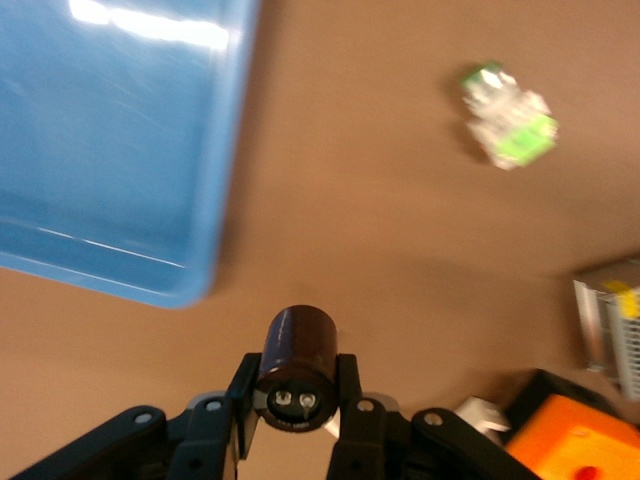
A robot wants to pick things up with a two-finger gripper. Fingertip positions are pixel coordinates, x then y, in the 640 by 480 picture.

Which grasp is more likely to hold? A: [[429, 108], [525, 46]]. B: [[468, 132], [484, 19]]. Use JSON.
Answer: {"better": "A", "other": "finger_hits_object"}

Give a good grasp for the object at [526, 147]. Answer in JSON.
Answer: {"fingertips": [[456, 138], [539, 86]]}

